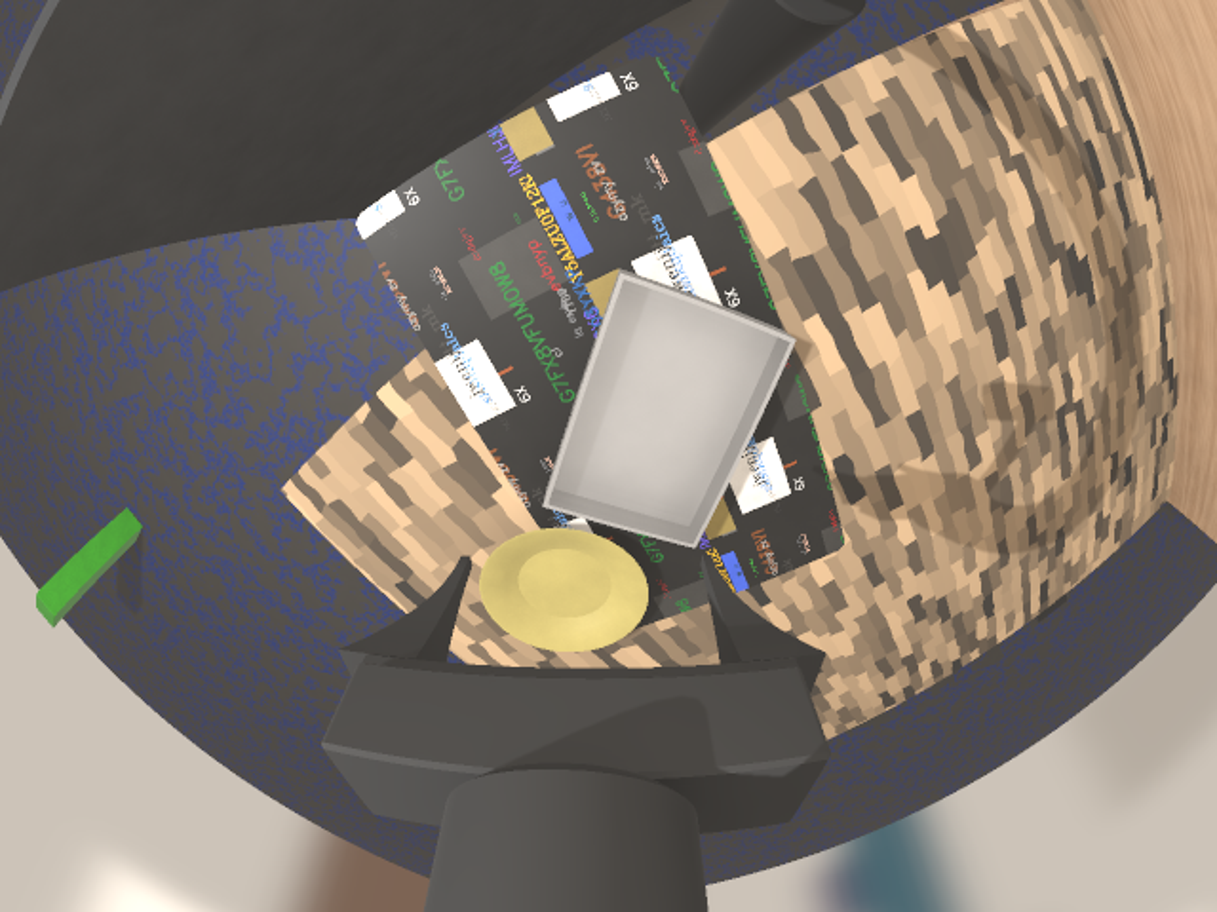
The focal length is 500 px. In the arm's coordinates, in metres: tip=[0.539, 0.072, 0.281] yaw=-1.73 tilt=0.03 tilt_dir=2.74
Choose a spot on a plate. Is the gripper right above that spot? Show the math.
Plate: at (563, 589)
Going straight down, the gripper lands at: (600, 351)
Gap right in the picture ≈ -0.040 m
Gap up in the picture ≈ -0.239 m
Picture right, in the arm's axes = (cos(yaw), sin(yaw)) = (cos(-1.73), sin(-1.73)) = (-0.159, -0.987)
Picture up, in the arm's axes = (-sin(yaw), cos(yaw)) = (0.987, -0.159)
Move = gap right · picture right + gap up · picture up = -0.040 · (-0.159, -0.987) + (-0.239) · (0.987, -0.159) = (-0.230, 0.077) m
Target = tip + move = (0.539, 0.072) + (-0.230, 0.077) = (0.309, 0.149) m
Distance to move = √((-0.230)² + 0.077²) = 0.243 m
Lined up (within 0.02 m)? 0.243 ≥ 0.02, so no
